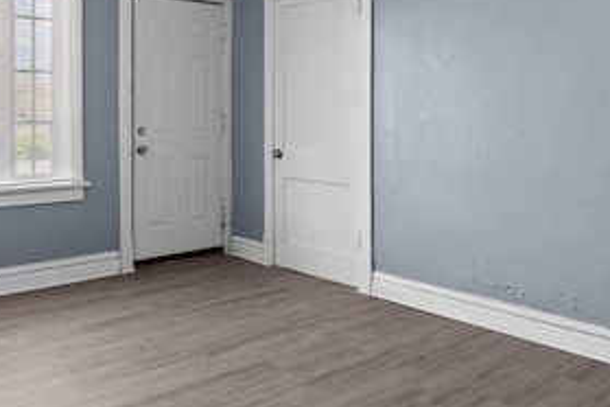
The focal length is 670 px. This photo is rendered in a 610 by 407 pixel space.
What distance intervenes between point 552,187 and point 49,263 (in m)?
3.30

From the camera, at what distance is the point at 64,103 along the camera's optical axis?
15.2 feet

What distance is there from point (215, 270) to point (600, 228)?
2.78 m

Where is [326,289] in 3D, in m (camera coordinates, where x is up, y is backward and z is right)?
(-0.57, -4.71, 0.14)

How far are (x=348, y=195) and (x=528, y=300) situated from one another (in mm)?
1432

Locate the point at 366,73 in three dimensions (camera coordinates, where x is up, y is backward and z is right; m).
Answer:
(0.90, -4.48, 0.41)

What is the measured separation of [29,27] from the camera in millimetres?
4425

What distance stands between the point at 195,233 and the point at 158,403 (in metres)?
2.74

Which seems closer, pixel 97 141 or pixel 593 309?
pixel 593 309

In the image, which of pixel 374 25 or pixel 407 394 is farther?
pixel 374 25

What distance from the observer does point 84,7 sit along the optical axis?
460cm

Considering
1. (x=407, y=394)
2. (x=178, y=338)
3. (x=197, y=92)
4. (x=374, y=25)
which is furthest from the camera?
(x=197, y=92)

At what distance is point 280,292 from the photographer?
15.2 ft

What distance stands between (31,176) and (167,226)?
1.18m

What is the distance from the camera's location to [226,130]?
5.63 m

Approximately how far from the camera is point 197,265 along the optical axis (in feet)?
17.3

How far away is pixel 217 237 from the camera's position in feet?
18.8

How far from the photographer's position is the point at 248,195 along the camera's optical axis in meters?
5.55

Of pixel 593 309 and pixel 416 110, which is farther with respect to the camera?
pixel 416 110

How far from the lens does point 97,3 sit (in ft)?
15.3

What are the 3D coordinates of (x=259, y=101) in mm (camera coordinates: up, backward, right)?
(839, -5347, -380)

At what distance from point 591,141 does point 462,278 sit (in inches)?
44.6

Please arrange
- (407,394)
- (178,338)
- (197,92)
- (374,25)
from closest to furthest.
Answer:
(407,394), (178,338), (374,25), (197,92)
